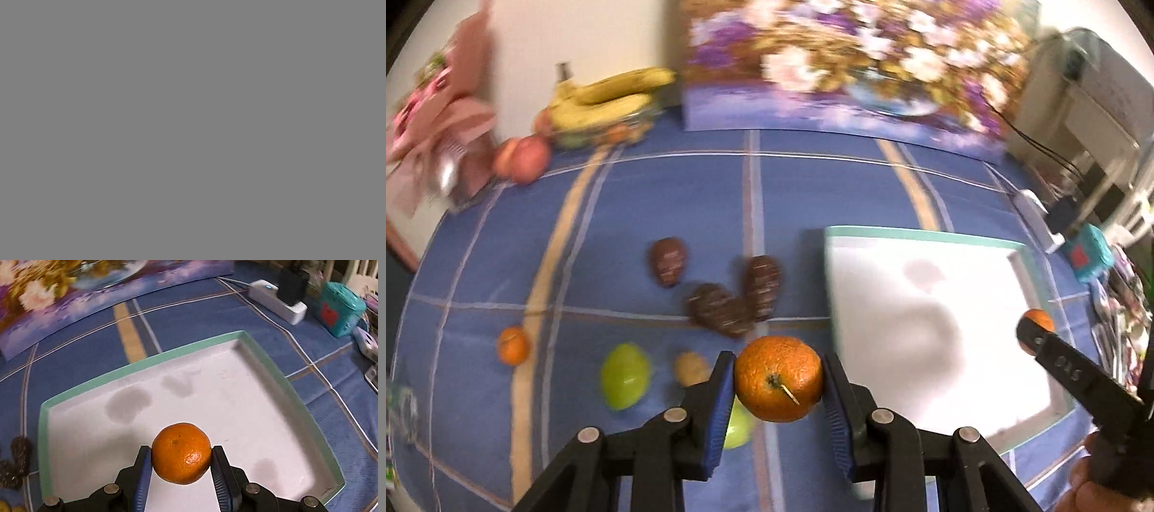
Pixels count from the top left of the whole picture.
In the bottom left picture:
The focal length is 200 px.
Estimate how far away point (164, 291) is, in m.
0.376
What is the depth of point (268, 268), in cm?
43.9
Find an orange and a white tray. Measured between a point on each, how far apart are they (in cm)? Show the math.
Orange: pixel (182, 458), depth ≈ 10.5 cm
White tray: pixel (275, 372), depth ≈ 21.7 cm
Gap in the image plane ≈ 13.0 cm
Depth gap = 21.7 - 10.5 = 11.2 cm
Distance = √(gap in the image plane² + depth gap²) = √(13.0² + 11.2²) = 17.2 cm
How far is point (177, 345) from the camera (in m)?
0.278
